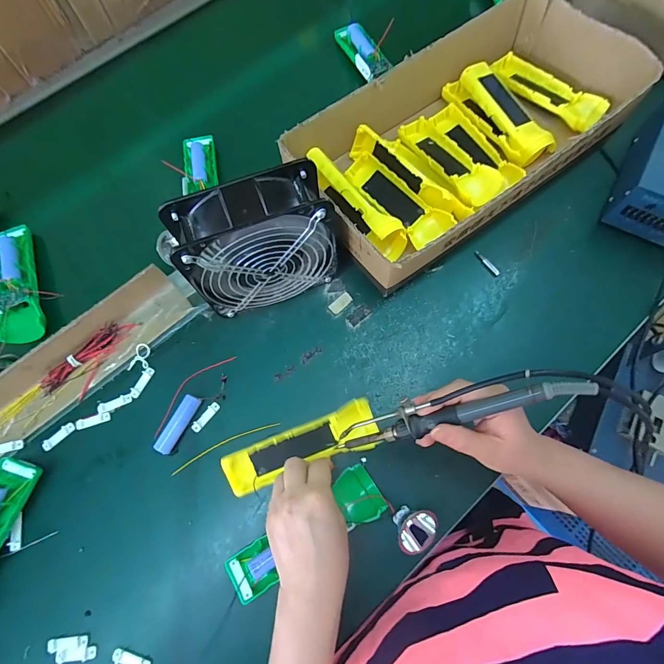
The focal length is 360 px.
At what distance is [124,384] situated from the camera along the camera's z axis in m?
0.419

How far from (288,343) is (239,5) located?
2.467ft

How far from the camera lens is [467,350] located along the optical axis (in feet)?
1.378

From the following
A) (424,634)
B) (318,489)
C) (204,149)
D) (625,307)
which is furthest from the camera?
(204,149)

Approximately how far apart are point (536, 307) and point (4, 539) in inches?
25.15

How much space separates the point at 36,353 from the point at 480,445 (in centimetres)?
45.7

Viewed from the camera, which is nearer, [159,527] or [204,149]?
[159,527]

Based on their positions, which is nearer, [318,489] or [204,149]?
[318,489]

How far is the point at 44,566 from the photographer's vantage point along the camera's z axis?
1.191 ft

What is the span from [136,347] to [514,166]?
510mm

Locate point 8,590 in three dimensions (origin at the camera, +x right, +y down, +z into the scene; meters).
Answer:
(-0.325, 0.261, 0.354)

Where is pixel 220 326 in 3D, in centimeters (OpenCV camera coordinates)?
(-13.5, -0.5, 44.1)

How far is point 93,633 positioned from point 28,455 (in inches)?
7.61

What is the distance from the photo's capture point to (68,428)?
15.92 inches

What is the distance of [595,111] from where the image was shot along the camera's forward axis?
1.603ft

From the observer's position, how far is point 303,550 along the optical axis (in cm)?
27.2

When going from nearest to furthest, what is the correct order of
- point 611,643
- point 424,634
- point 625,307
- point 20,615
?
point 611,643
point 424,634
point 20,615
point 625,307

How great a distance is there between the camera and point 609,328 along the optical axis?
0.425 meters

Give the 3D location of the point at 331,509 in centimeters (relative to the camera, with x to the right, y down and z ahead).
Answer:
(0.0, 14.7, 28.7)

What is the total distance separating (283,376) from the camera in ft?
1.374

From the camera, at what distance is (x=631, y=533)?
0.991ft

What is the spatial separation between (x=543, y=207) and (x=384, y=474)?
39.8cm

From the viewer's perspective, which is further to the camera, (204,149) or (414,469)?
(204,149)
